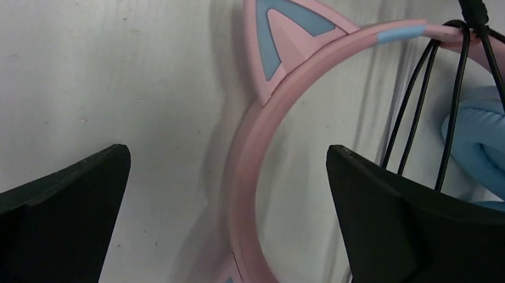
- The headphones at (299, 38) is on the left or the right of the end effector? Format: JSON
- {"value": "right"}
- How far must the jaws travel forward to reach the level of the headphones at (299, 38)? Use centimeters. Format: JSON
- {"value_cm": 2.7}
